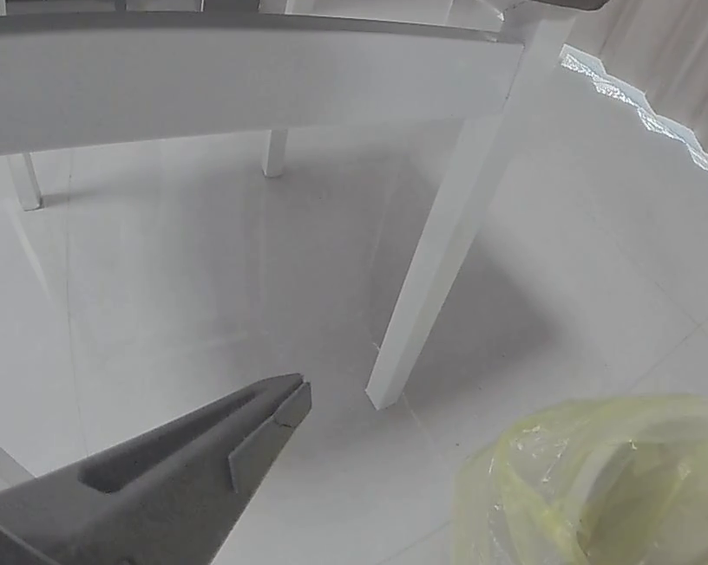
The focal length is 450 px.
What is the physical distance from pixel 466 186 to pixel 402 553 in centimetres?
33.4

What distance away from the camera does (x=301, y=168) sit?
0.697m

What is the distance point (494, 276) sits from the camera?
0.623 m

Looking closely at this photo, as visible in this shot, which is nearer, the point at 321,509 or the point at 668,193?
the point at 321,509

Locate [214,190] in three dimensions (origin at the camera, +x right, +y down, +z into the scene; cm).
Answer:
(-19.7, -12.0, 63.6)

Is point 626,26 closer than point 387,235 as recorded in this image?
No

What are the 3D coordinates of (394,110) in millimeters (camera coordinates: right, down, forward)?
(15, -74, 187)

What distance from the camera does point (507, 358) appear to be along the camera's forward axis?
54.0 centimetres

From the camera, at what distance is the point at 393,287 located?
589 mm

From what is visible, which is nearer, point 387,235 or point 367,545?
point 367,545

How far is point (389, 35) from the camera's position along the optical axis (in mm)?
157

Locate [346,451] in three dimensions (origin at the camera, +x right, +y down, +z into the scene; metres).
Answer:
(-0.012, 0.163, 0.450)

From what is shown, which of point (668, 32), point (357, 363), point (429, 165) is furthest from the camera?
point (668, 32)

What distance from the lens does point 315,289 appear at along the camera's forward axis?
564 millimetres

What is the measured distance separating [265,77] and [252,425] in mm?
115

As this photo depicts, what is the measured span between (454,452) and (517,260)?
314 millimetres

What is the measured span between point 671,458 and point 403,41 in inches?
11.44

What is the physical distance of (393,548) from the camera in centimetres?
39.7

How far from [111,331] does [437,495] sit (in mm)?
363

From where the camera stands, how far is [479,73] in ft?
0.610

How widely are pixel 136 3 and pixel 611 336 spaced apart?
1.204 m

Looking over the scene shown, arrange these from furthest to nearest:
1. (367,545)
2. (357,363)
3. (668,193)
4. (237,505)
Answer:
(668,193) → (357,363) → (367,545) → (237,505)

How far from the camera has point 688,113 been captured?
105.3cm
